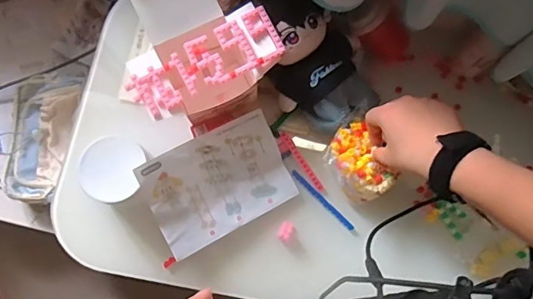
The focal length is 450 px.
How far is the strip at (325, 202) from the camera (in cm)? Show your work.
Edges: (292, 171), (354, 231)
Real size ≈ 11.0 cm
Size in the image = √((354 − 292)² + (231 − 171)²) = 86 px
Distance from the camera = focal length × real size / size in the image = 450 × 11.0 / 86 = 57.6 cm
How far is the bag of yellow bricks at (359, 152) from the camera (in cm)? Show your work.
Edges: (339, 127), (378, 197)
Real size ≈ 9.6 cm
Size in the image = √((378 − 339)² + (197 − 127)²) = 80 px
Distance from the camera = focal length × real size / size in the image = 450 × 9.6 / 80 = 54.0 cm
